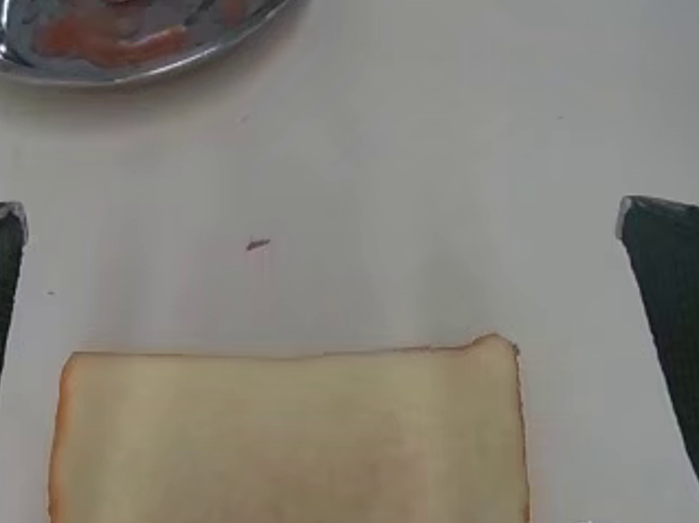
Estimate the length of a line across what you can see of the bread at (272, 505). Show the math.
Actual size ≈ 10.2 cm
Opposite edges: (51, 505), (526, 505)
Apparent size = 526 - 51 = 475 px
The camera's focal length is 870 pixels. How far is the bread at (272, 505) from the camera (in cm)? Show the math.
Depth = focal length × actual size / apparent size = 870 × 10.2 / 475 = 18.7 cm
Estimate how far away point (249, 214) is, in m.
0.252
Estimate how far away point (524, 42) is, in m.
0.281
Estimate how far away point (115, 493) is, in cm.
19.2
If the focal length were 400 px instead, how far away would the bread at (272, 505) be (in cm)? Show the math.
Depth = focal length × actual size / apparent size = 400 × 10.2 / 475 = 8.6 cm
